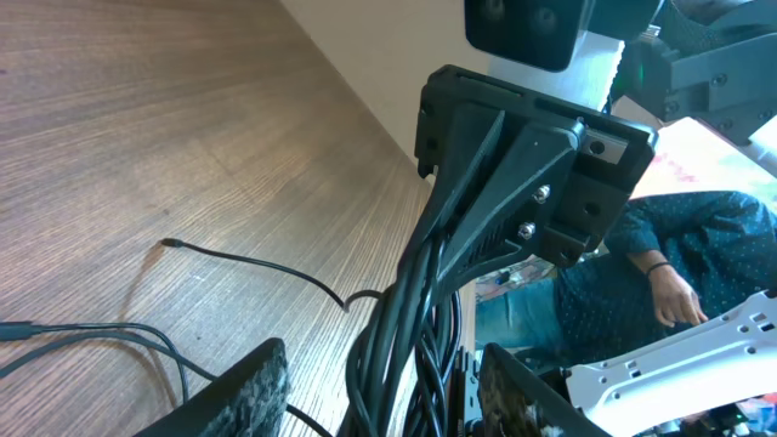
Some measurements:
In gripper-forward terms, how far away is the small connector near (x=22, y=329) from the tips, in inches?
Roughly 4.0 inches.
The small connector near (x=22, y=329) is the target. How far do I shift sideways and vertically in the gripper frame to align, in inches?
Move 8.3 inches left and 3.3 inches down.
